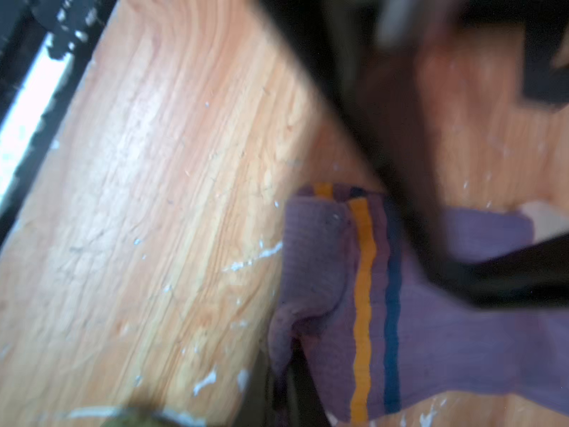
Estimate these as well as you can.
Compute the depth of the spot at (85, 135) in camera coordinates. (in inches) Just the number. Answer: 3.4
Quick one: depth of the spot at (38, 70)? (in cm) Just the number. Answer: 8.5
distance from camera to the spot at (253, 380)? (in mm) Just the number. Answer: 70
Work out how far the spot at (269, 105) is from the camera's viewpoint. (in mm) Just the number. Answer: 109
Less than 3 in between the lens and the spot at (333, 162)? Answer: nope
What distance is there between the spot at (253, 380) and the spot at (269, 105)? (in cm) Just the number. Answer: 10.0
